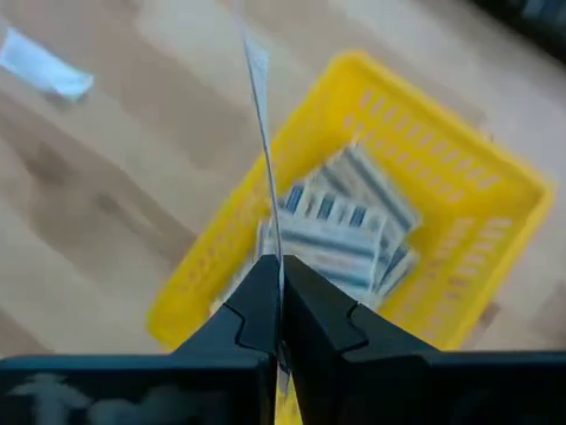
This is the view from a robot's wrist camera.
From the lens, the point at (72, 224) is about 21.3 centimetres away.
The point at (309, 183) has a depth from the camera of 22.0 centimetres.
Going straight from the point at (530, 44) to the point at (309, 183) covers 16.1 centimetres.
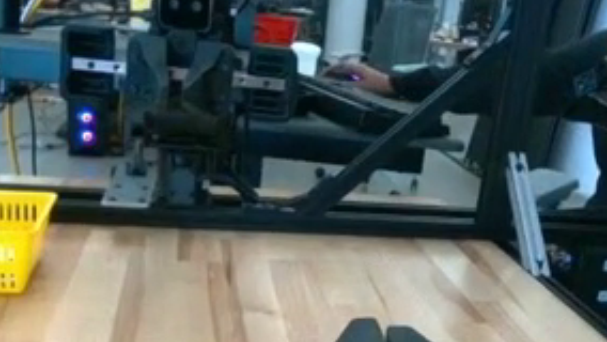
From the lens, the point at (479, 212) is about 61.8 centimetres away.
The point at (434, 259) has a depth from the camera of 50.0 centimetres.
Going straight from the point at (492, 338) to the point at (24, 302) covers 27.4 centimetres.
